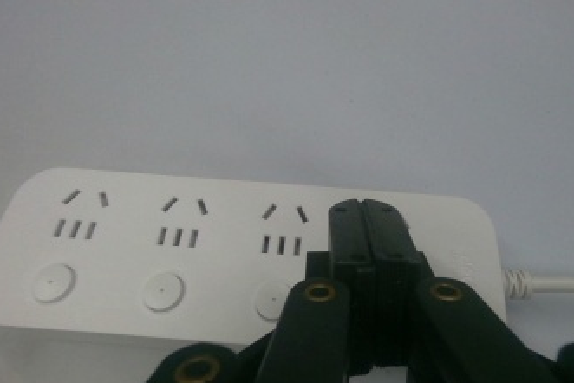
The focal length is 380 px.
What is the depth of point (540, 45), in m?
0.25
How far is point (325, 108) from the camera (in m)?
0.22
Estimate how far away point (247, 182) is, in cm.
16.2
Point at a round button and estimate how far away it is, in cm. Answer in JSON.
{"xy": [163, 292], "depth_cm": 13.9}
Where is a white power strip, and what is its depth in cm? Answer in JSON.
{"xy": [153, 255], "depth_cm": 14.6}
